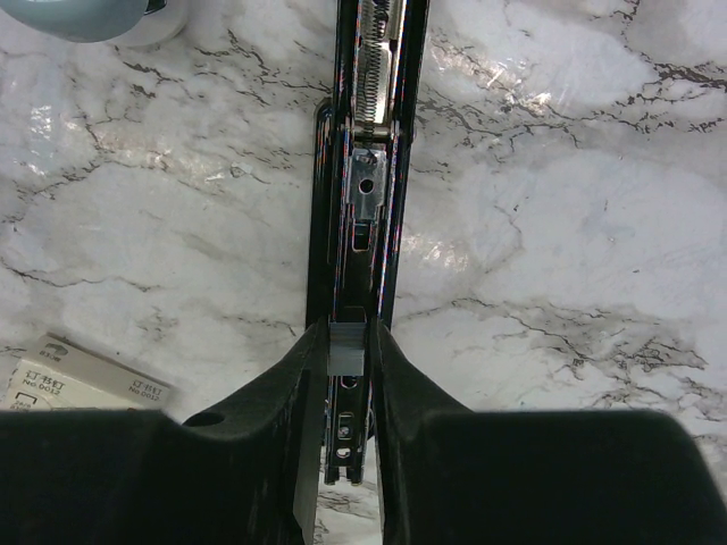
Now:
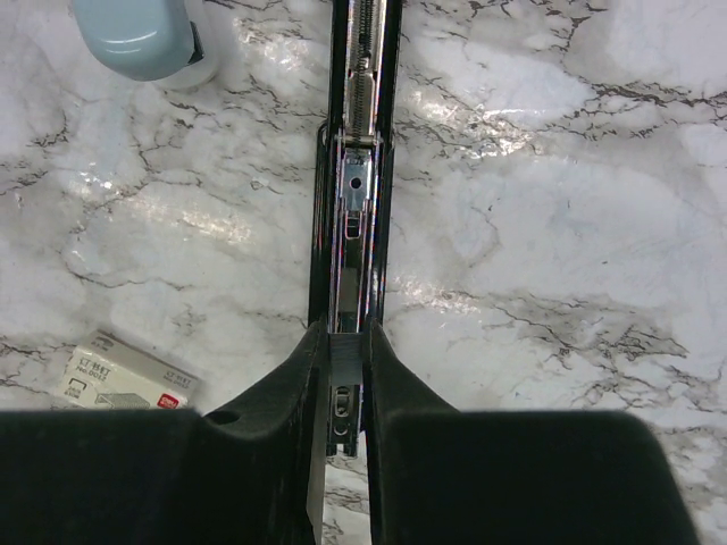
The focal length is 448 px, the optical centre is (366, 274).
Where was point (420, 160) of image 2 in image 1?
[439, 149]
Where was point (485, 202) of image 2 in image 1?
[511, 201]
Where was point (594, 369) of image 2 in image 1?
[607, 380]
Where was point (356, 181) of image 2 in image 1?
[366, 183]
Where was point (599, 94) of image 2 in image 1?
[661, 77]
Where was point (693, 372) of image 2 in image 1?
[708, 384]
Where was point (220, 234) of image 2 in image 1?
[193, 228]
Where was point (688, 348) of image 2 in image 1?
[708, 360]
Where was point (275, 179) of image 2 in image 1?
[260, 166]
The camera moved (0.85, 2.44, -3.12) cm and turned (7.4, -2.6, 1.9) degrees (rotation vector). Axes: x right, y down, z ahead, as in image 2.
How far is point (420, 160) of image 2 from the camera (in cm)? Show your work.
Match in image 1: (439, 149)
Lens distortion: small
Corrected for the turn = (439, 149) rotated by (-7.4, 2.6, -1.9) degrees = (455, 206)
Disparity in y = 206 - 160 = 46 px
Pixels from centre = 206 - 274 = -68 px
Depth = (focal length · move down - pixels from centre · move ahead) / disparity = (448 · 2.44 - (-68) · (-3.12)) / 46 = (1093.12 - 212.16) / 46 = 880.96 / 46 = 19.2 cm
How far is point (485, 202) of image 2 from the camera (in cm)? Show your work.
Match in image 1: (511, 201)
Lens distortion: small
Corrected for the turn = (511, 201) rotated by (-7.4, 2.6, -1.9) degrees = (530, 254)
Disparity in y = 254 - 202 = 52 px
Pixels from centre = 254 - 274 = -20 px
Depth = (focal length · move down - pixels from centre · move ahead) / disparity = (448 · 2.44 - (-20) · (-3.12)) / 52 = (1093.12 - 62.4) / 52 = 1030.72 / 52 = 19.8 cm
